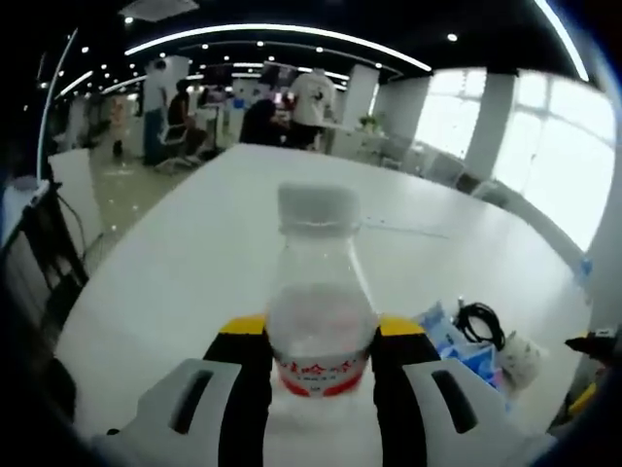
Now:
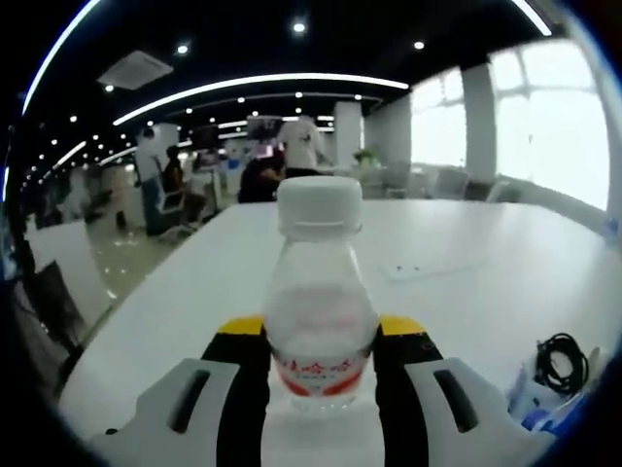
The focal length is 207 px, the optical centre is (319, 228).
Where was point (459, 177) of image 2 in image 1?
[455, 167]
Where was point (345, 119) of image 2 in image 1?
[360, 82]
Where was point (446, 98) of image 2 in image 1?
[465, 92]
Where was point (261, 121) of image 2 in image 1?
[276, 67]
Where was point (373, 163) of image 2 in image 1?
[376, 131]
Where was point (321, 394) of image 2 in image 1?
moved
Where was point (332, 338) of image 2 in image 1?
moved
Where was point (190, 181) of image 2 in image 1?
[195, 115]
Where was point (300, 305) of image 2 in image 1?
moved
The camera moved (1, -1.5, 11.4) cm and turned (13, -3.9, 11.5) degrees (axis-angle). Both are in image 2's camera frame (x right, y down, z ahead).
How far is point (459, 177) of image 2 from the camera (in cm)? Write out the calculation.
In image 1: (455, 167)
Lens distortion: too large to triangulate
Depth by eye ≈ 196.8 cm
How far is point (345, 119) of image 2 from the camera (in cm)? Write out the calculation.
In image 1: (360, 82)
Lens distortion: too large to triangulate
Depth by eye ≈ 506.3 cm
